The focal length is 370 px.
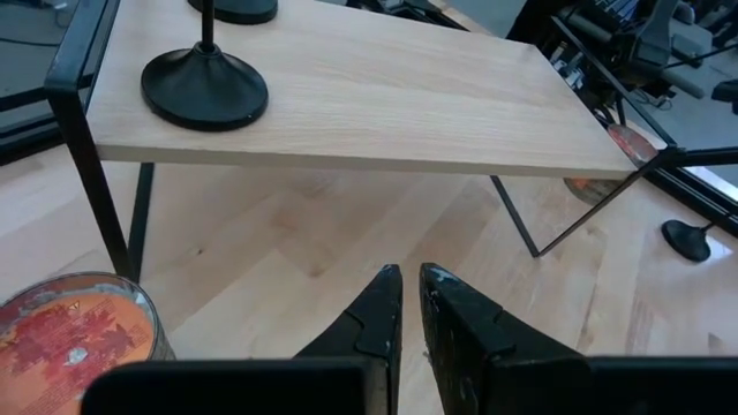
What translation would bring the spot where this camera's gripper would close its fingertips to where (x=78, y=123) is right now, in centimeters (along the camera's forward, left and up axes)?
(5.8, 14.3, 5.9)

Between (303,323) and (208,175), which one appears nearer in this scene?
(303,323)

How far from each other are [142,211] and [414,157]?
0.822 ft

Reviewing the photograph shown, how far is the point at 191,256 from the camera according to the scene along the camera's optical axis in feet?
1.052

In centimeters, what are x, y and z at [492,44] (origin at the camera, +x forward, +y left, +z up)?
(40.6, -13.2, 18.3)

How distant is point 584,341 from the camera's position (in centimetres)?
38.5

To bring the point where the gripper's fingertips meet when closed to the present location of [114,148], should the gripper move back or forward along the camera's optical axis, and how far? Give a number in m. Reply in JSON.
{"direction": "forward", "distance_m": 0.076}

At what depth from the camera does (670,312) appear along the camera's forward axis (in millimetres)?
449

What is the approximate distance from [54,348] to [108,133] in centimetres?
11.8

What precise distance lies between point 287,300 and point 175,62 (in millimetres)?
199

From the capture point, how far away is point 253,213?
1.197ft

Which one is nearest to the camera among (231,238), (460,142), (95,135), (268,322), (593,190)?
(95,135)

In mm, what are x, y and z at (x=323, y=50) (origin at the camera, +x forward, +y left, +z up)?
(297, 39, 129)

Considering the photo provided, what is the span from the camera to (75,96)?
158 mm

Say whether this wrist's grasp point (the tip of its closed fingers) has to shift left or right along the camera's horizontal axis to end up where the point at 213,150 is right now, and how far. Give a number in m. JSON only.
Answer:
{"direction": "left", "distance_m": 0.096}

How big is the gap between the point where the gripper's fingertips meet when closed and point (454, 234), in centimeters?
32.7

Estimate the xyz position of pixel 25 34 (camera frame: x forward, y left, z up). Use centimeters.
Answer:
(155.1, 144.7, 74.2)

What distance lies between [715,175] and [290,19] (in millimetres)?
812

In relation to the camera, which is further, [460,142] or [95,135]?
[460,142]

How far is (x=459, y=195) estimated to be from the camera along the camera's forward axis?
468 mm

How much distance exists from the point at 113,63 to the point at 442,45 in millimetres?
281

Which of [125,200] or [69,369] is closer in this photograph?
[69,369]

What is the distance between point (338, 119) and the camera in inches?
9.83

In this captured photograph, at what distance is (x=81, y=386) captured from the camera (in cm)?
19.0

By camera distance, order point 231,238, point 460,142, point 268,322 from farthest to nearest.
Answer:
point 231,238 > point 268,322 > point 460,142

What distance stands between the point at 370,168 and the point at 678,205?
2.057 feet

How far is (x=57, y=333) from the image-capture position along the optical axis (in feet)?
0.654
